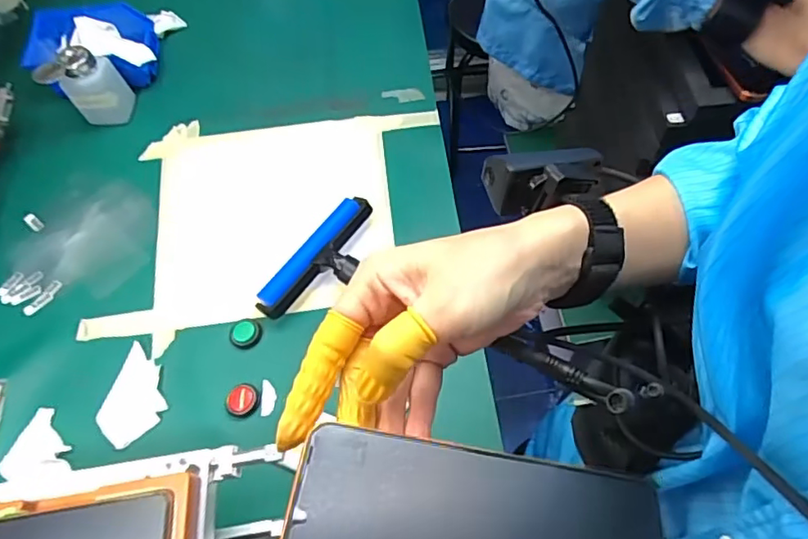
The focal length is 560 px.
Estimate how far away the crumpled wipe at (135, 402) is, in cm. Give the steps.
Endpoints: (158, 364), (115, 449)
True size ≈ 9.5 cm
Apparent size = √((158 − 115)² + (449 − 364)²) = 95 px
Distance from the camera = focal length × true size ÷ apparent size = 560 × 9.5 ÷ 95 = 56.0 cm
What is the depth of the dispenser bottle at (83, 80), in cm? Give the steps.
Endpoints: (53, 58), (131, 118)
True size ≈ 12.6 cm
Apparent size = √((131 − 53)² + (118 − 58)²) = 98 px
Distance from the camera = focal length × true size ÷ apparent size = 560 × 12.6 ÷ 98 = 72.0 cm
